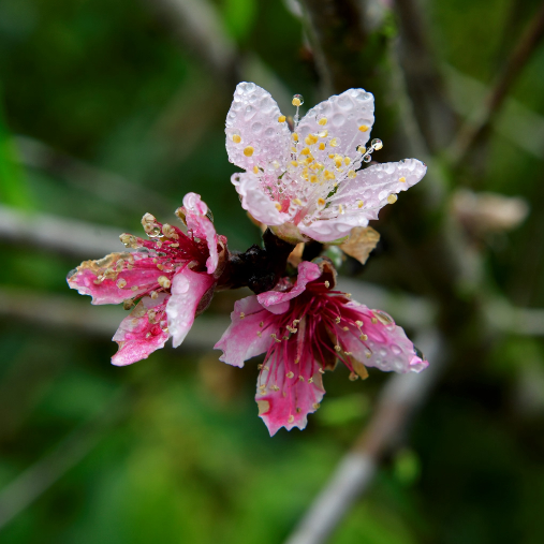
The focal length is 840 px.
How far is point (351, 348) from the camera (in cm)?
12.6
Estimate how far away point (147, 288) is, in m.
0.124
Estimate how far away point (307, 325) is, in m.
0.129
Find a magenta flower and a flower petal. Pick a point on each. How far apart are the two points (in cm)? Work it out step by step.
Magenta flower: pixel (310, 343), depth ~ 12.7 cm
Flower petal: pixel (116, 277), depth ~ 12.2 cm
Gap across the image ~ 3.0 cm
Depth gap = 12.7 - 12.2 = 0.5 cm
Total distance = sqrt(gap across the image**2 + depth gap**2) = sqrt(3.0**2 + 0.5**2) = 3.0 cm
